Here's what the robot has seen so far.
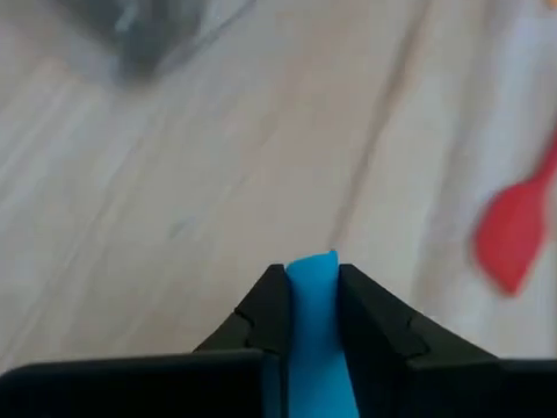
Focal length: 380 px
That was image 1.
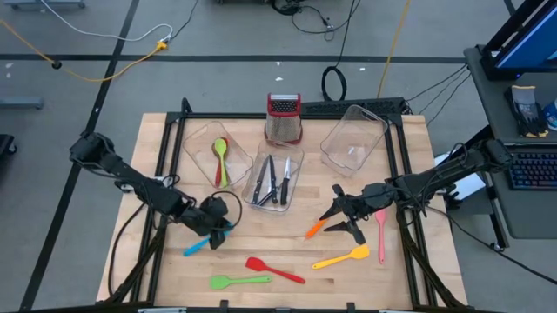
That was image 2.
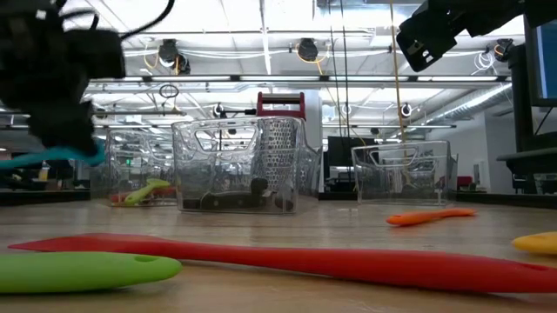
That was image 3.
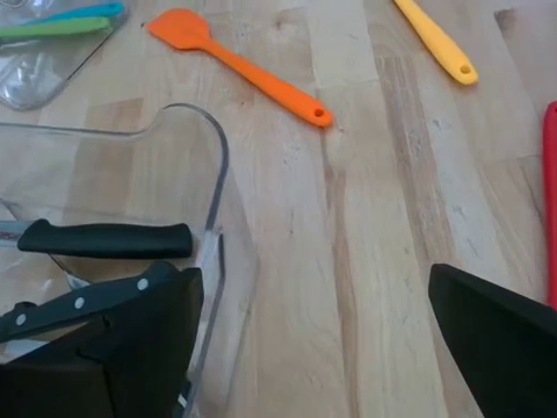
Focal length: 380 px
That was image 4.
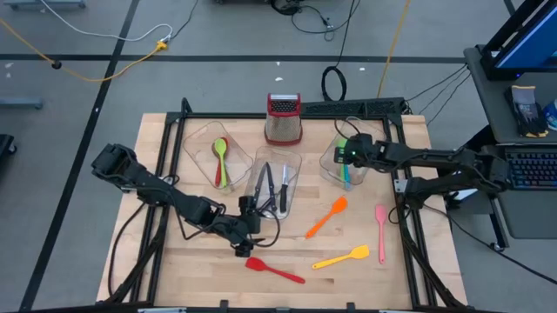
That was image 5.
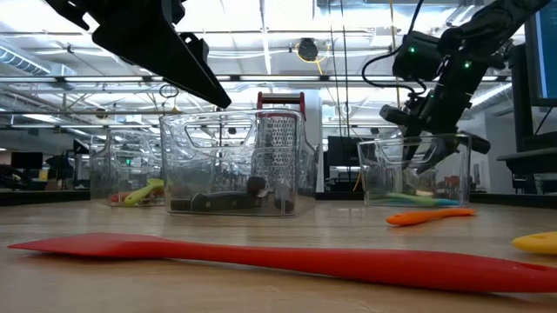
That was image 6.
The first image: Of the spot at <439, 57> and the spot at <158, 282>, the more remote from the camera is the spot at <439, 57>.
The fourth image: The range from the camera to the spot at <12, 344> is nine inches.
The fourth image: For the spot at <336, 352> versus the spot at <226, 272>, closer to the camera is the spot at <336, 352>.
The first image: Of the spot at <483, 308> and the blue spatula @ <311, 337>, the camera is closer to the blue spatula @ <311, 337>.
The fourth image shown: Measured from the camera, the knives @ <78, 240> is nine inches away.
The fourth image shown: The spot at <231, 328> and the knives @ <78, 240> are four inches apart.
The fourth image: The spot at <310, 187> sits nine inches from the camera.
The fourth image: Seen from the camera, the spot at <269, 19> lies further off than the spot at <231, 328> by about four inches.
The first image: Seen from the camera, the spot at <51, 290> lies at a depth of five inches.
